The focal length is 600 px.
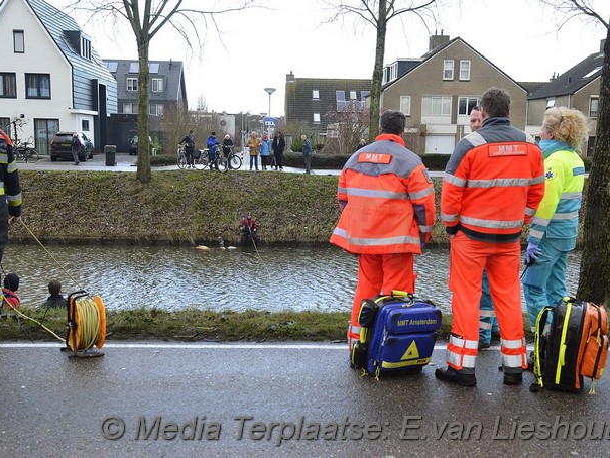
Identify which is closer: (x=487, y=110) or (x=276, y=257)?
(x=487, y=110)

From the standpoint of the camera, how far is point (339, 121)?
38.6m

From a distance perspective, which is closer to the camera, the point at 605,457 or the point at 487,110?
the point at 605,457

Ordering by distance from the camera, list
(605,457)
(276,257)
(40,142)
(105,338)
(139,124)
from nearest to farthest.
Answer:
1. (605,457)
2. (105,338)
3. (276,257)
4. (139,124)
5. (40,142)

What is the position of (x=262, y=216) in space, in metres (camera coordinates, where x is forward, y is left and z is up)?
(19.74, 1.39, 0.41)

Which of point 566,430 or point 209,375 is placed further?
point 209,375

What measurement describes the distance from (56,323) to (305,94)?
56.9 meters

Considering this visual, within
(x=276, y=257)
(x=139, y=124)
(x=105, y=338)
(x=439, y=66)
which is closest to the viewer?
(x=105, y=338)

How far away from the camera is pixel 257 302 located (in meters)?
10.8

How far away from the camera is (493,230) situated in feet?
15.5

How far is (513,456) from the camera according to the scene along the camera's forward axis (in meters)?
3.67

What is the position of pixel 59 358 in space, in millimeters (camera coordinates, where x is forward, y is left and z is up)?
(5098, 2093, -1107)

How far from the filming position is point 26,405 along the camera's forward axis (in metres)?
4.19

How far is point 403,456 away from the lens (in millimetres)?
3643

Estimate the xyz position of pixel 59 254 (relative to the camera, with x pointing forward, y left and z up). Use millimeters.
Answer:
(15934, 6543, -687)

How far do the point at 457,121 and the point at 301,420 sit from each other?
160ft

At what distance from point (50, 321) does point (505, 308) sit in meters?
4.39

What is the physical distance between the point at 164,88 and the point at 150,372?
62.1 meters

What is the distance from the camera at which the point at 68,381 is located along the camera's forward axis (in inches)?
182

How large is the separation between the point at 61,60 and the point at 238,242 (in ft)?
92.2

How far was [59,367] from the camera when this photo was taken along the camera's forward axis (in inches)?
193

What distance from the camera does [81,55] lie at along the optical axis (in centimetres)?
4290

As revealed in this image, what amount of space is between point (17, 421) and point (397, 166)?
11.0ft
